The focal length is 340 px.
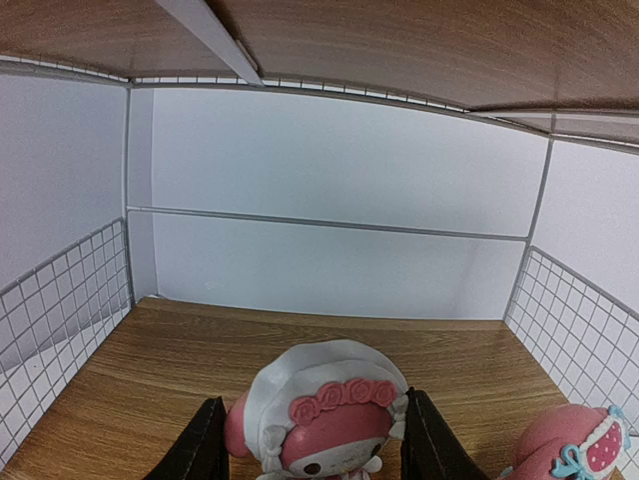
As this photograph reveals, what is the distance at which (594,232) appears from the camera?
37.2 cm

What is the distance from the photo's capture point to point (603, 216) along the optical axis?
36.1cm

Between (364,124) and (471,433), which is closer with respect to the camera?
(471,433)

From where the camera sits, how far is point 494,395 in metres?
0.165

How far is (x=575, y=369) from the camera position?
16.09 inches

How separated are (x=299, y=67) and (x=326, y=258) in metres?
0.417

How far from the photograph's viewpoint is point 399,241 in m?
0.490

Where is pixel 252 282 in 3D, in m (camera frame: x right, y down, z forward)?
(-0.111, 0.077, 0.622)

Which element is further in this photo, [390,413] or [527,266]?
[527,266]

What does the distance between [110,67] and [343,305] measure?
48.6 centimetres

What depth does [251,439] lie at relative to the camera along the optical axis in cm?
7.4

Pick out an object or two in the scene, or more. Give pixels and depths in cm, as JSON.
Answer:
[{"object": "top board", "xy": [398, 50], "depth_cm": 9.5}, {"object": "pink-white toy", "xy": [318, 405], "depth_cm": 7.4}]

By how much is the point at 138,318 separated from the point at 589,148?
53.8cm

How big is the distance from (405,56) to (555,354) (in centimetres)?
52.8

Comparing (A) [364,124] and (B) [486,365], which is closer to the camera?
(B) [486,365]

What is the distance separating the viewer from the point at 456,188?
0.438 m

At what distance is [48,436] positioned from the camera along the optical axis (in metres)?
0.106

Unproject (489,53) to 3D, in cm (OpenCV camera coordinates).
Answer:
(4.8, -5.1, 7.6)
